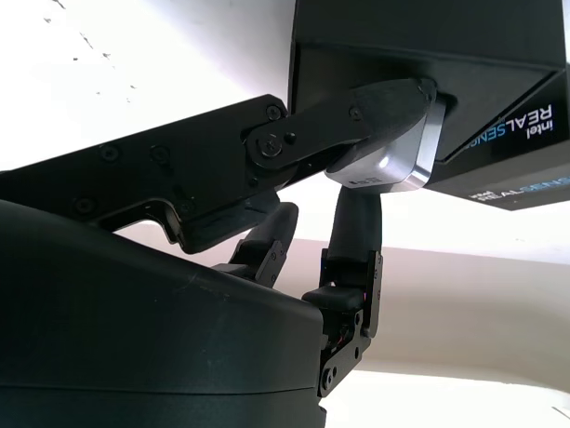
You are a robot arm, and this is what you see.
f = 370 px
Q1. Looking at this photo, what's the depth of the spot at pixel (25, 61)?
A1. 8.1 inches from the camera.

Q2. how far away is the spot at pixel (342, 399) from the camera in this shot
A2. Estimated at 34.0 inches.

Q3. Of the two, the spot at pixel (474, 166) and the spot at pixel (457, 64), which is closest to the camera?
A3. It looks like the spot at pixel (457, 64) is nearer.

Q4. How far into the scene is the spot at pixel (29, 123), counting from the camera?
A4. About 11.2 inches from the camera.

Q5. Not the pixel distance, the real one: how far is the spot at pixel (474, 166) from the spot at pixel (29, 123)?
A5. roughly 12.4 inches

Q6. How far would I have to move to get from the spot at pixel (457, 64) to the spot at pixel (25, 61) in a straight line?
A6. Around 8.7 inches, point to point.

